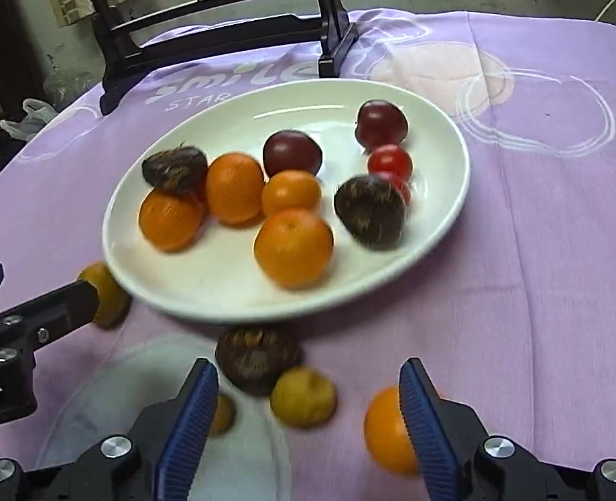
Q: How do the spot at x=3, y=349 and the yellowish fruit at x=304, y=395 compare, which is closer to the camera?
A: That's the spot at x=3, y=349.
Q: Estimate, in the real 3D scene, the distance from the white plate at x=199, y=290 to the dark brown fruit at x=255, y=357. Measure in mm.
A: Approximately 74 millimetres.
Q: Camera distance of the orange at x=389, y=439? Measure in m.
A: Somewhere near 0.144 metres.
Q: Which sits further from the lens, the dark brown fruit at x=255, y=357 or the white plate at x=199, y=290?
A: The white plate is farther.
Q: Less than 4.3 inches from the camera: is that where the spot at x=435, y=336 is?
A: No
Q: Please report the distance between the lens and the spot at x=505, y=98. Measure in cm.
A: The spot at x=505, y=98 sits about 32.4 centimetres away.
